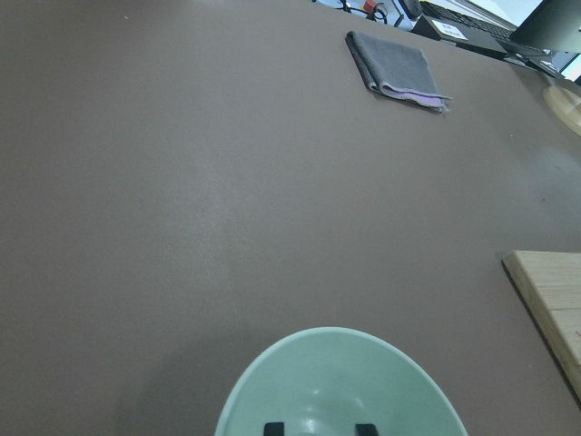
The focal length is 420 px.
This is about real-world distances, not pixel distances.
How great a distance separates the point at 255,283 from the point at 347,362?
8.5cm

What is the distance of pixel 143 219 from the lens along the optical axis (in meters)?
0.28

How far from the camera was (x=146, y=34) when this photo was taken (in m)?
0.40

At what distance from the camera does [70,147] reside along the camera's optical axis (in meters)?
0.29

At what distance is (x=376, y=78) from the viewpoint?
51.6cm

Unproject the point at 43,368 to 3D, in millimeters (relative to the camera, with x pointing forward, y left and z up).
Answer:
(206, 121, -72)

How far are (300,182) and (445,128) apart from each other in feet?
0.87

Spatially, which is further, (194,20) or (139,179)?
(194,20)

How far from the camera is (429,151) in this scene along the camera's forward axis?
0.48m

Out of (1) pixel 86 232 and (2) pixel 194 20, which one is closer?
(1) pixel 86 232

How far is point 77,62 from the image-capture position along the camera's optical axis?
0.34 m

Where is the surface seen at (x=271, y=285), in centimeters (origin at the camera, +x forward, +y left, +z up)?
(28.7, 1.3, -4.4)

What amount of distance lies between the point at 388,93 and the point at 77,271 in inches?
16.18

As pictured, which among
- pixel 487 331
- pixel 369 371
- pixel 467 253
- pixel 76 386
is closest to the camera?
pixel 76 386

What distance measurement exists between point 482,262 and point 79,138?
35.6cm

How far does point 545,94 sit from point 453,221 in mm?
505

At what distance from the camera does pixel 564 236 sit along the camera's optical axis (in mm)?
488

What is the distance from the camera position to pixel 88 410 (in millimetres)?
203

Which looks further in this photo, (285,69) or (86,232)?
(285,69)

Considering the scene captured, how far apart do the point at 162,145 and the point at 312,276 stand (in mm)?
151

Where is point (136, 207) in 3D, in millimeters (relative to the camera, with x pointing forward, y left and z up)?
(281, 103, 9)

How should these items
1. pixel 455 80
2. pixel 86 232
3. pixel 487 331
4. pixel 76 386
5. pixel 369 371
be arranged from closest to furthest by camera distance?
1. pixel 76 386
2. pixel 369 371
3. pixel 86 232
4. pixel 487 331
5. pixel 455 80

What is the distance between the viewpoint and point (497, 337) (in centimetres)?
34.4
